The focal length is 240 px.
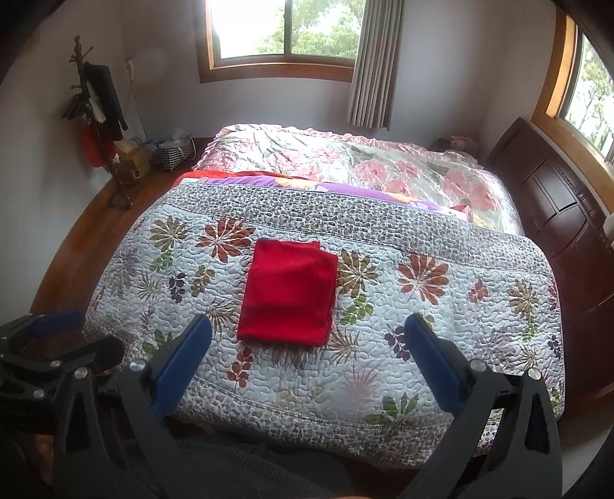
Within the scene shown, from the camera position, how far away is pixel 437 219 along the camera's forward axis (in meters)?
0.639

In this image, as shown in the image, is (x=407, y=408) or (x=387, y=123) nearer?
(x=407, y=408)

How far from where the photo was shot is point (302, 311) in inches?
20.75

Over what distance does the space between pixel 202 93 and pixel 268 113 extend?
27.26 inches

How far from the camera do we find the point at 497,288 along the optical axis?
528 mm

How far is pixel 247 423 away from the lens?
394mm

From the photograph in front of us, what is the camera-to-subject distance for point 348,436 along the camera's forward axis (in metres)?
0.386

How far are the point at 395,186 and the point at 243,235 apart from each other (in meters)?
0.852

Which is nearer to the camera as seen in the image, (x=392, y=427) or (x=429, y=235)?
(x=392, y=427)

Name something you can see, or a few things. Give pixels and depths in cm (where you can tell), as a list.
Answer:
- pink flowered cover (365, 165): 123.8 cm
- coat stand (96, 111)
- curtain (372, 65): 128.3 cm

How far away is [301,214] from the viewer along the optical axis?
680 mm

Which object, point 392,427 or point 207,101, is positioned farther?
point 207,101

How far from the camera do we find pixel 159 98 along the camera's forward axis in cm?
159.9

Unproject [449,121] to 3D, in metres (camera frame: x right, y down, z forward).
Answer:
(1.205, -1.125, 1.520)

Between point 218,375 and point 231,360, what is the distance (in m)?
0.051

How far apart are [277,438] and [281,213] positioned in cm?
60.1

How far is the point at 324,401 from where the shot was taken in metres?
0.420

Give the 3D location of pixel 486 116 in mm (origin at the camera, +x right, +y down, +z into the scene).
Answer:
(1540, -1178, 1340)
